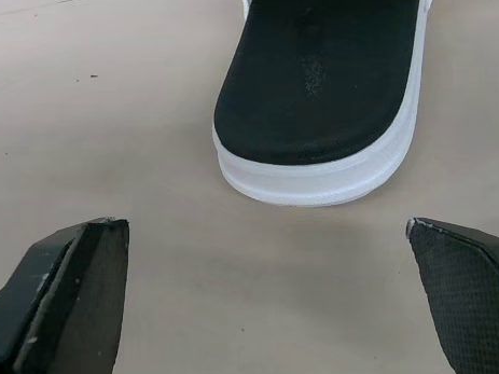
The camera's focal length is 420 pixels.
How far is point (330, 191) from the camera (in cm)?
14.5
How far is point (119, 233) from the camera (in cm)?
9.1
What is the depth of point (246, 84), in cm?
16.8
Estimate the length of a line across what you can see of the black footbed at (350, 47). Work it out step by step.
Physical span ≈ 7.1 cm
Edge pixels: (244, 29), (410, 58)
Apparent span = sqrt((410 - 244)^2 + (58 - 29)^2) = 169 px
